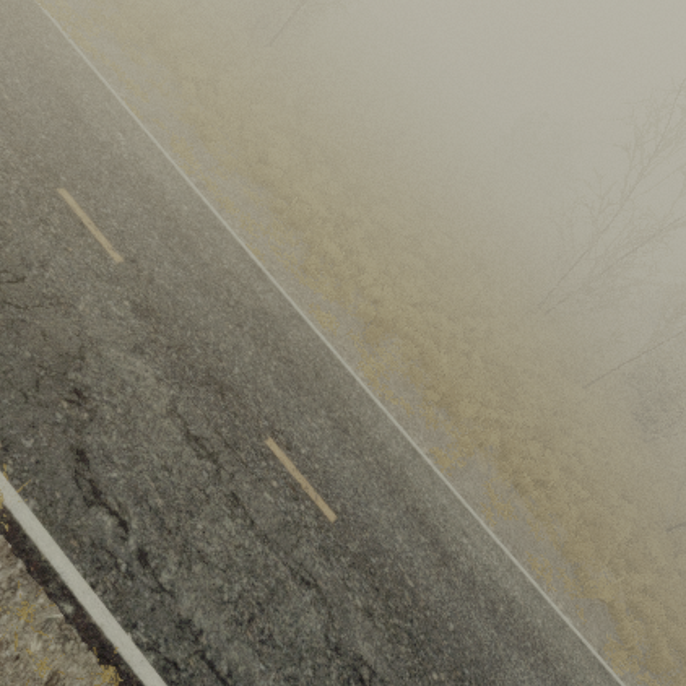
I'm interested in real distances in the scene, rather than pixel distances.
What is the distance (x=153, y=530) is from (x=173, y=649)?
138cm

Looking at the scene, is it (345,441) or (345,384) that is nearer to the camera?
(345,441)

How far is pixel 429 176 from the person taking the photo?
28083 millimetres

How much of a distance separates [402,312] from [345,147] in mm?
9513

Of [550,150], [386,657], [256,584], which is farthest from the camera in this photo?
[550,150]

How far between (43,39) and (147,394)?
952 centimetres

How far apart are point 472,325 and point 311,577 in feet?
42.1

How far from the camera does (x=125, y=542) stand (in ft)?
21.5

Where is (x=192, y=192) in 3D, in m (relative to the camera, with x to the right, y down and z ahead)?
(-3.57, -3.59, 12.06)

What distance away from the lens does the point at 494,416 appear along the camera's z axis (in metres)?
15.5

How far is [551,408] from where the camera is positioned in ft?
65.9

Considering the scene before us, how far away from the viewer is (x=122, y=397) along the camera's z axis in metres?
7.62

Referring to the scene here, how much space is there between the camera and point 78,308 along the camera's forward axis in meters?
7.96

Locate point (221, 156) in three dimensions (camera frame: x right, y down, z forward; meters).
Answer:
(-3.44, -5.31, 14.39)

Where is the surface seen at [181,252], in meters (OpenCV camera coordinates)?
(-3.28, -1.85, 10.36)

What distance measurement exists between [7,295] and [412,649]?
8184mm

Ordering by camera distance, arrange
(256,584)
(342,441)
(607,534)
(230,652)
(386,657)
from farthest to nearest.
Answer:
(607,534)
(342,441)
(386,657)
(256,584)
(230,652)

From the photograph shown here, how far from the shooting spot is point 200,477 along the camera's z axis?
7734mm

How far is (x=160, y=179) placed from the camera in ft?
37.5

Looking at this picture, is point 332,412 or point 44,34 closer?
point 332,412

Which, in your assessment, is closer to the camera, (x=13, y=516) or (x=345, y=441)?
(x=13, y=516)

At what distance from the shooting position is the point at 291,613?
7.49m

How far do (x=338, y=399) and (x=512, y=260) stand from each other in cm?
2015
